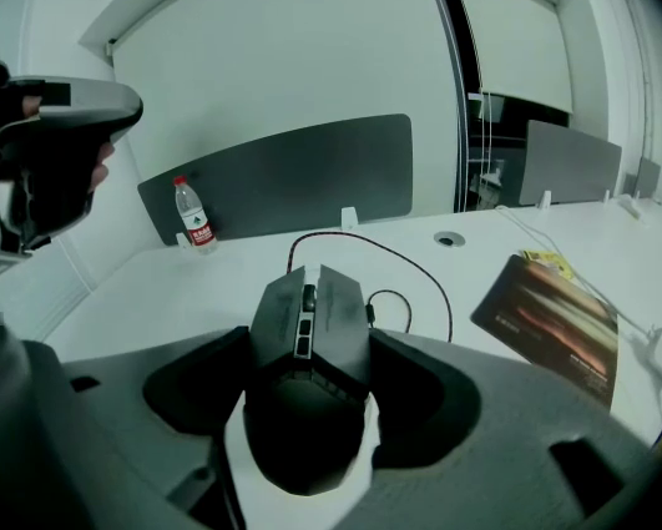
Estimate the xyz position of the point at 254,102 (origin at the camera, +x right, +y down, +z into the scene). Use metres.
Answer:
(-0.213, -0.474, 0.400)

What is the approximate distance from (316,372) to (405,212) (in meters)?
0.43

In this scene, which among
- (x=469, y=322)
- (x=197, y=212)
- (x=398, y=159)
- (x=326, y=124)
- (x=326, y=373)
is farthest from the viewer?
(x=197, y=212)

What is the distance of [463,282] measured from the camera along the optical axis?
0.894 feet

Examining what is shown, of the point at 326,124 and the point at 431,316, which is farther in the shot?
the point at 326,124

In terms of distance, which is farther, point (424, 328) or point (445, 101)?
point (445, 101)

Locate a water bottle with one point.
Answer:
[195, 215]

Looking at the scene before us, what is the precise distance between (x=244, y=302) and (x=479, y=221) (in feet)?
1.81

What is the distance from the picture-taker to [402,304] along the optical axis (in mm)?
262

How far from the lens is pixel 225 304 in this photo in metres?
0.30

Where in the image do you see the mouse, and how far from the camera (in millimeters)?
(311, 317), 105 millimeters

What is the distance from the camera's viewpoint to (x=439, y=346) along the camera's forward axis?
7.9 centimetres

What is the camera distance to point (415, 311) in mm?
250

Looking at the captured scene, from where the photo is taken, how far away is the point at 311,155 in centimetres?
35.7

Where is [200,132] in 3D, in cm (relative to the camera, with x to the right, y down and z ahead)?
(-42.8, -43.2, 43.6)

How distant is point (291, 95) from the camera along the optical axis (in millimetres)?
396

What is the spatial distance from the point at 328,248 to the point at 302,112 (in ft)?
1.33

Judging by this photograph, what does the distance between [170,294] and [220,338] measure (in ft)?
1.26

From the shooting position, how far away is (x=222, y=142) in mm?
465
